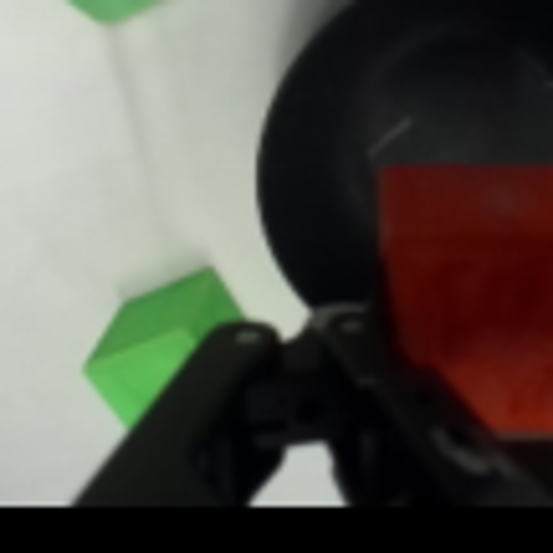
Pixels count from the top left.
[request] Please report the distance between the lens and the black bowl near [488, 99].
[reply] 0.265 meters
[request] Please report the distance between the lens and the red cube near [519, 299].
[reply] 0.115 meters
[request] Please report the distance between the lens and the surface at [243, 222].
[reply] 0.324 meters
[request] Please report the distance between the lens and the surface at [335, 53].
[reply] 0.231 meters
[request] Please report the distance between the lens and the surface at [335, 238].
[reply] 0.285 meters
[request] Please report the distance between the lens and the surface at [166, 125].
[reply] 0.303 meters
